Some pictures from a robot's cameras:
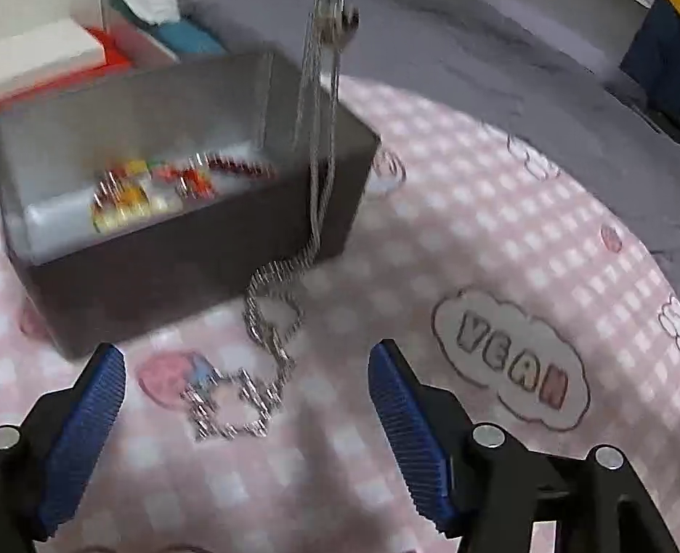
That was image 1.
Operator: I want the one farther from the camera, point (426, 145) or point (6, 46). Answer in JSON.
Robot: {"estimate": "point (6, 46)"}
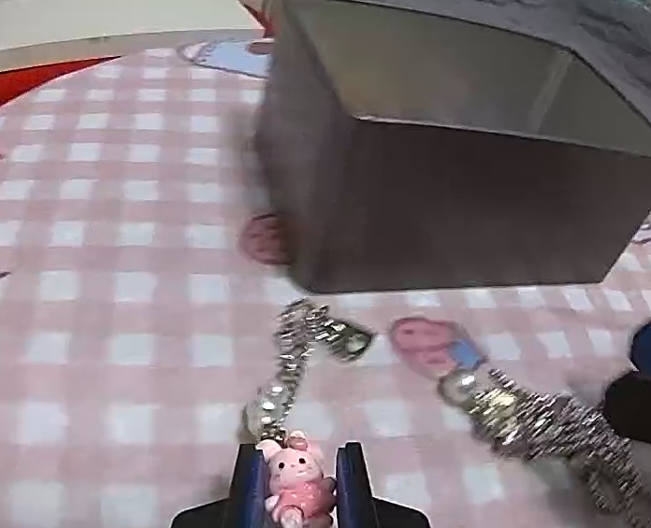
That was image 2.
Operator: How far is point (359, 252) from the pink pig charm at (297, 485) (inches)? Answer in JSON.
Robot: {"estimate_in": 3.2}
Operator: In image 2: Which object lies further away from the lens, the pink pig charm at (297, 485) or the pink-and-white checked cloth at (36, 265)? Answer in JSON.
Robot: {"estimate": "pink-and-white checked cloth"}
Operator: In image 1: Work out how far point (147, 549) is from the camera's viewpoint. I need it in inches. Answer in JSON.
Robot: {"estimate_in": 4.7}
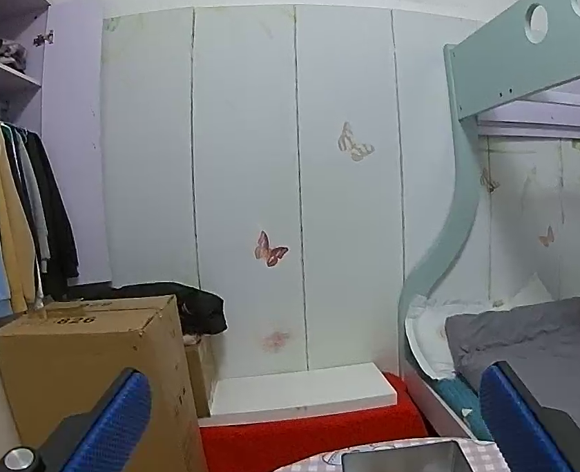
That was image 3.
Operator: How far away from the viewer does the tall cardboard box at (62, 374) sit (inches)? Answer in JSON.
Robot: {"estimate_in": 33.3}
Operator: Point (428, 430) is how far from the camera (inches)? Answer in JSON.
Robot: {"estimate_in": 53.0}
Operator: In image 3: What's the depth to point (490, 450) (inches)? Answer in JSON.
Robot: {"estimate_in": 19.6}
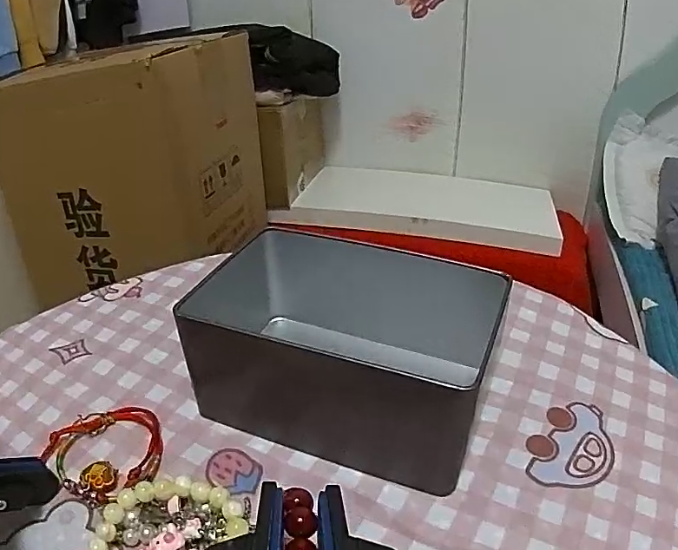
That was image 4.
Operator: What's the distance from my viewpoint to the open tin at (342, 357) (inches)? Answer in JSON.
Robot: {"estimate_in": 8.2}
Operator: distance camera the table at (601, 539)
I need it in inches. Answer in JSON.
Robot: {"estimate_in": 7.9}
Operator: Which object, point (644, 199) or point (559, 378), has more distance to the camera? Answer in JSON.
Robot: {"estimate": "point (644, 199)"}
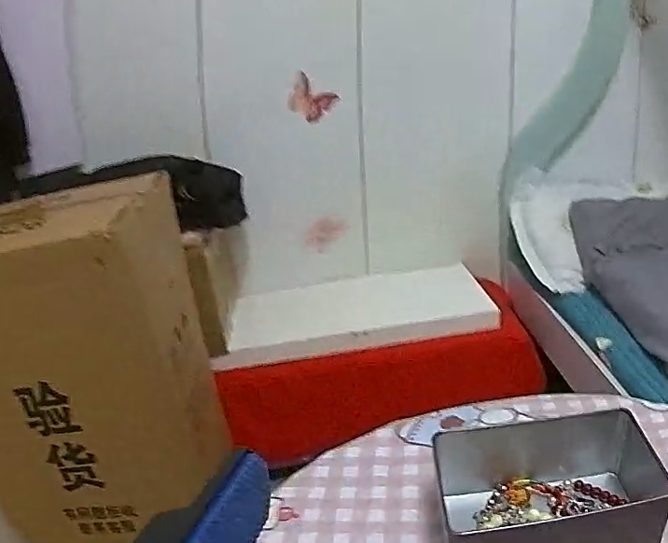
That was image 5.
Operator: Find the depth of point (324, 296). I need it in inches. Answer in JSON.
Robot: {"estimate_in": 58.0}
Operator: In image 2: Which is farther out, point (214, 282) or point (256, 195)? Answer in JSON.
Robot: {"estimate": "point (256, 195)"}
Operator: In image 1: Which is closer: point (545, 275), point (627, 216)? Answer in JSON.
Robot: {"estimate": "point (545, 275)"}
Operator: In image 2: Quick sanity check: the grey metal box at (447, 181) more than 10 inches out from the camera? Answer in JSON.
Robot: {"estimate": false}
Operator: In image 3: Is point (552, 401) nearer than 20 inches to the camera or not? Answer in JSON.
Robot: {"estimate": false}
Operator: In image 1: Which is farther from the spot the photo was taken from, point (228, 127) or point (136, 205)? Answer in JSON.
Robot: {"estimate": "point (228, 127)"}
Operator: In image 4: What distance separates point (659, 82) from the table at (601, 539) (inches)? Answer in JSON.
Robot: {"estimate_in": 50.6}
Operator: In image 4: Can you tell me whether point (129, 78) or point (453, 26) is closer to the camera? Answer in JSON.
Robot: {"estimate": "point (129, 78)"}
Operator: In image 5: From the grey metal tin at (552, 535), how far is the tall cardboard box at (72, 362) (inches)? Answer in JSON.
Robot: {"estimate_in": 29.2}
